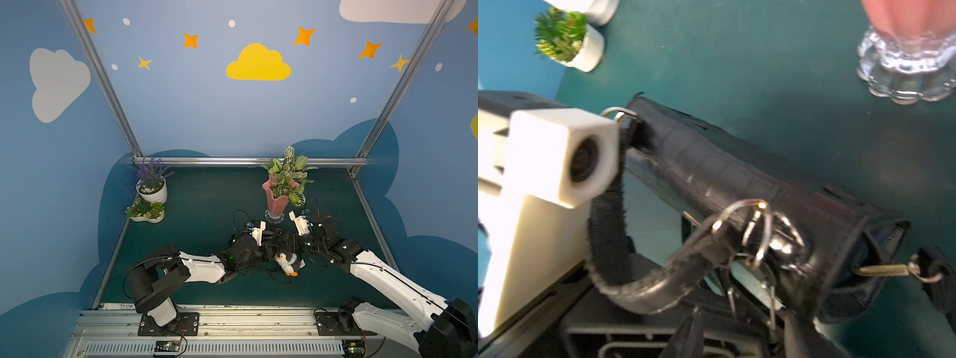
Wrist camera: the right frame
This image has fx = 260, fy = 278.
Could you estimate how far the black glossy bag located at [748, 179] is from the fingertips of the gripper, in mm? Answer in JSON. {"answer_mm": 69}
